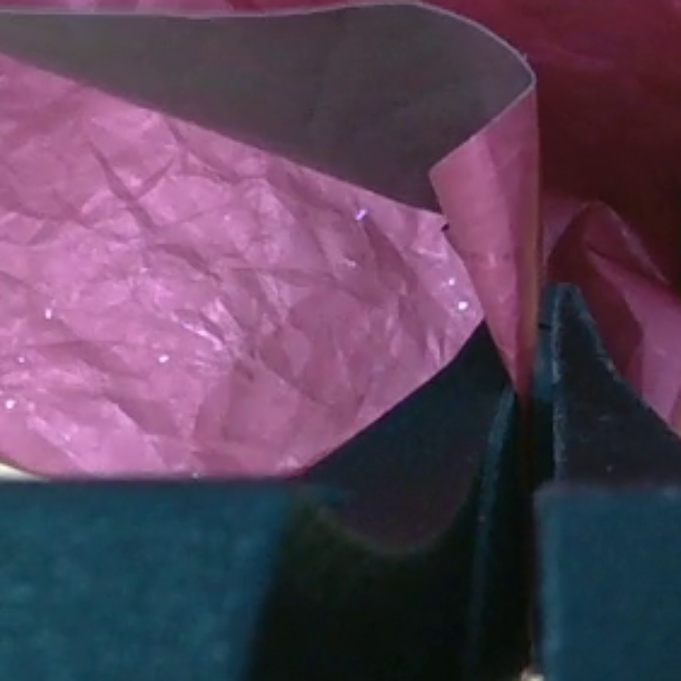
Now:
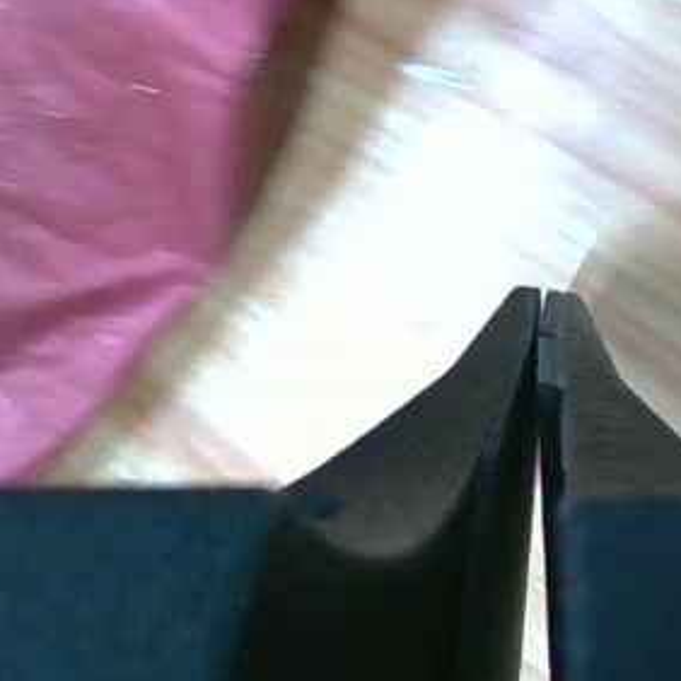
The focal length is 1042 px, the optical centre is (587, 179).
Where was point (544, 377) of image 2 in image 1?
on the gripper
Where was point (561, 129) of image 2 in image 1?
out of view
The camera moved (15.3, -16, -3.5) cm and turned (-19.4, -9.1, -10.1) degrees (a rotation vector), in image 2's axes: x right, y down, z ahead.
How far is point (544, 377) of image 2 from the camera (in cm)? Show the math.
Match in image 1: it moves with the camera, so can't triangulate
Depth ~ 10.7 cm
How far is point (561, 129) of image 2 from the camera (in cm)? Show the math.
Match in image 1: out of view, so can't triangulate
Depth ~ 15.5 cm
